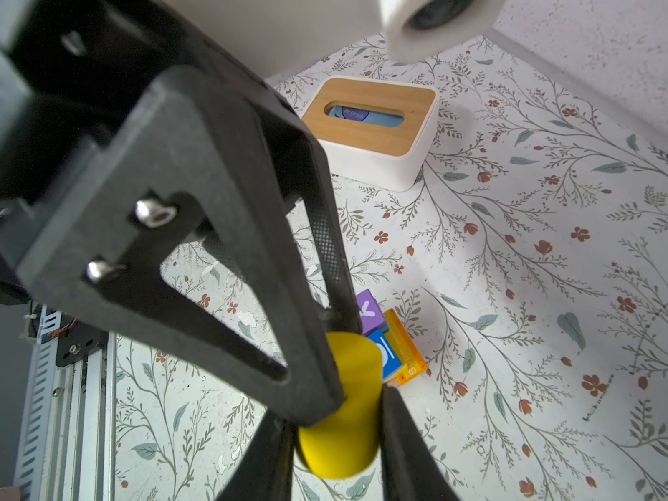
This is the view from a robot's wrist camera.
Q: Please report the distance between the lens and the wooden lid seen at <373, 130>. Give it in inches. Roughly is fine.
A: about 14 in
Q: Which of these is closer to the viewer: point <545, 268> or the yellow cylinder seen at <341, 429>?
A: the yellow cylinder seen at <341, 429>
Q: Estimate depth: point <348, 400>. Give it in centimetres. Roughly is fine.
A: about 8 cm
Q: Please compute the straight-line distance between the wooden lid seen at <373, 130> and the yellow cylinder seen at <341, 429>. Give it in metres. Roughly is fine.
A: about 0.34 m
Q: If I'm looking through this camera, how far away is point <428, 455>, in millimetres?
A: about 65 mm
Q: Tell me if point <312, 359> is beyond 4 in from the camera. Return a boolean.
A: false
